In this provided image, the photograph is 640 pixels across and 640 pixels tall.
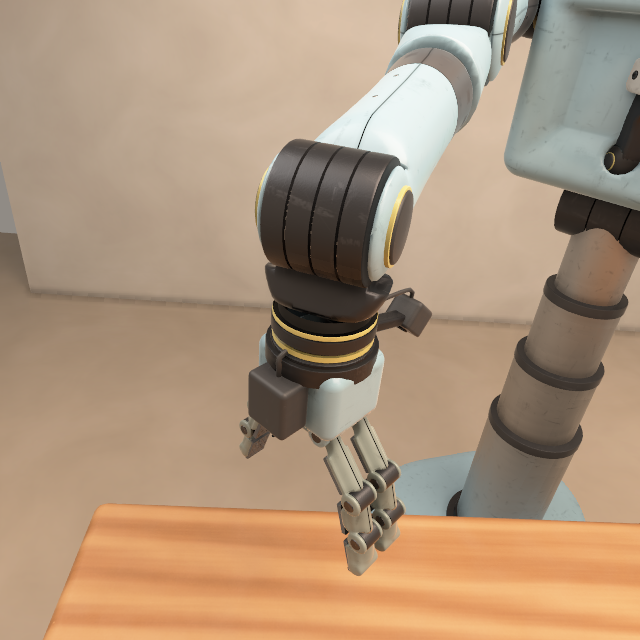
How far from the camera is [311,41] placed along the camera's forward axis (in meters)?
1.755

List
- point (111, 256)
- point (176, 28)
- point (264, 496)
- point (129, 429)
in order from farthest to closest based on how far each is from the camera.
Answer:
point (111, 256)
point (176, 28)
point (129, 429)
point (264, 496)

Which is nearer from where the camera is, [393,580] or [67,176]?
[393,580]

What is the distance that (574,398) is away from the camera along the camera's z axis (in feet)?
2.803

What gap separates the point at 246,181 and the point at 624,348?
1749mm

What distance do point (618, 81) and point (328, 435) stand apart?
0.593 metres

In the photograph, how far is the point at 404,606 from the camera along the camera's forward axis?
0.466 metres

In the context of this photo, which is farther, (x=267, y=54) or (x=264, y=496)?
(x=267, y=54)

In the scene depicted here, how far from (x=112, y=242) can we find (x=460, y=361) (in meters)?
1.474

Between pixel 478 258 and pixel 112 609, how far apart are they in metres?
2.009

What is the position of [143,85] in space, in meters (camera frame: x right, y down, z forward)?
(-0.609, -0.809, 1.815)

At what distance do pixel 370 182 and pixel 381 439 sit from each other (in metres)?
1.516

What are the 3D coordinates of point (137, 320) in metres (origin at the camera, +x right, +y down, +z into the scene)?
(-0.738, 0.002, 2.129)

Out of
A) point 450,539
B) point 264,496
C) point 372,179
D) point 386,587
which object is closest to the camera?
point 372,179

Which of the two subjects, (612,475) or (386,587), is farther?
(612,475)

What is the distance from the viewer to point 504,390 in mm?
947

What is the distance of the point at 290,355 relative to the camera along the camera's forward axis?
0.987ft

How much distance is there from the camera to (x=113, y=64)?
5.832ft

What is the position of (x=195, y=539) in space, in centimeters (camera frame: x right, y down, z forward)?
(-11.9, 21.0, 50.3)

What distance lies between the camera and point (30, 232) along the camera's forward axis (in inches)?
82.28

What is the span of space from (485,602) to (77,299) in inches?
83.94

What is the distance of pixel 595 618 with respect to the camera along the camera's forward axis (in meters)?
0.472

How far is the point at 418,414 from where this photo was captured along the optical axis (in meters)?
1.798
